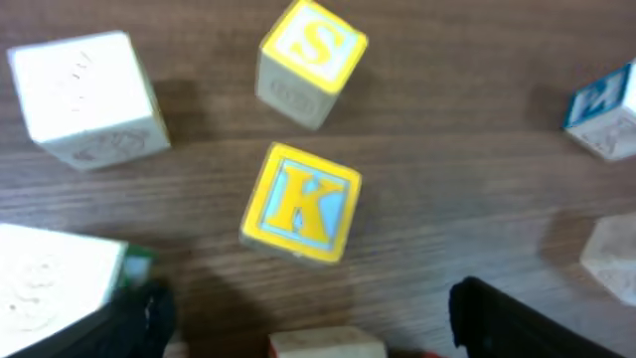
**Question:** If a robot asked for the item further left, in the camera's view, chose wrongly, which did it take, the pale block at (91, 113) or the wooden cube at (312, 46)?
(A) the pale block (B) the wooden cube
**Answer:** (B)

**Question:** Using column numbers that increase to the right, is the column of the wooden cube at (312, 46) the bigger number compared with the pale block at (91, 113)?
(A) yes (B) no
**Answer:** (A)

